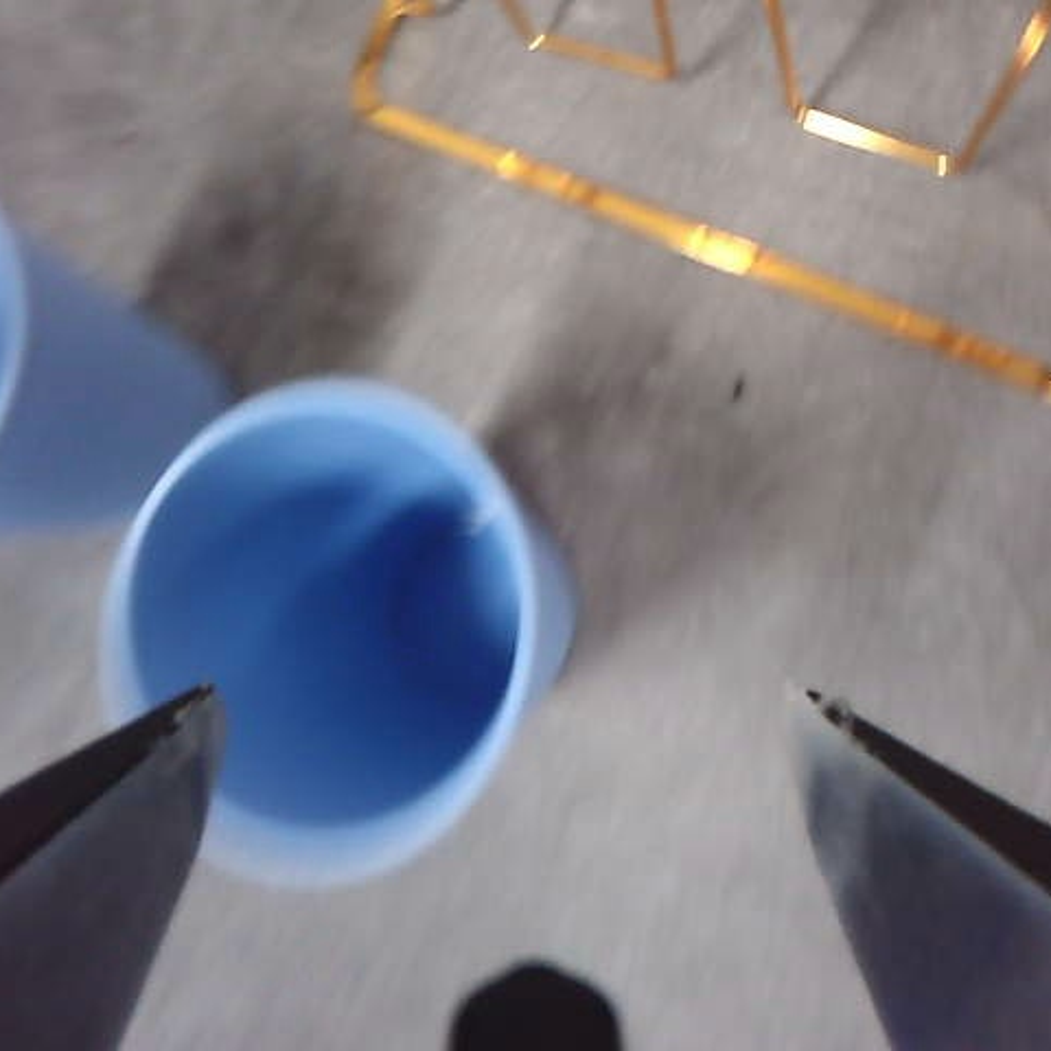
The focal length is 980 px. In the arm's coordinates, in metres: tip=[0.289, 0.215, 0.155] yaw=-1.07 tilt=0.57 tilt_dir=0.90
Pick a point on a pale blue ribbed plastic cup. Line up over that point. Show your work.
Pale blue ribbed plastic cup: pixel (333, 559)
Spot straight below the gripper: (644, 691)
Error right in the picture ≈ -0.076 m
Error up in the picture ≈ 0.034 m
Picture right, in the arm's axes = (cos(yaw), sin(yaw)) = (cos(-1.07), sin(-1.07)) = (0.480, -0.877)
Picture up, in the arm's axes = (-sin(yaw), cos(yaw)) = (0.877, 0.480)
Move = error right × picture right + error up × picture up = -0.076 × (0.480, -0.877) + 0.034 × (0.877, 0.480) = (-0.007, 0.083) m
Target = tip + move = (0.289, 0.215) + (-0.007, 0.083) = (0.282, 0.298) m
Distance to move = √((-0.007)² + 0.083²) = 0.083 m
Lined up before moving (within 0.02 m)? 0.083 ≥ 0.02, so no
